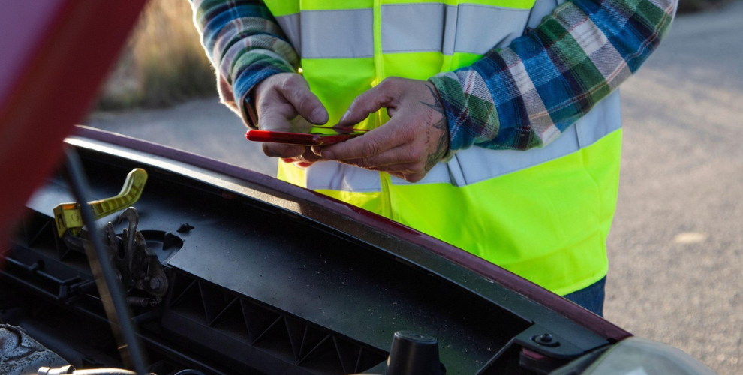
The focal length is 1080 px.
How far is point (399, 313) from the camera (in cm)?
114.9
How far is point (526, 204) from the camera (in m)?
1.359
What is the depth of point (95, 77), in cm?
81.9
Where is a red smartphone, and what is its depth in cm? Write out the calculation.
Position in the image: (304, 135)
Edge pixels: (245, 136), (367, 130)
Apparent span = √((367 − 245)² + (136 − 130)²) = 122 px
Physical span ≈ 14.0 cm
Distance from the camera = focal length × physical span ÷ apparent span = 1080 × 14.0 ÷ 122 = 123.9 cm
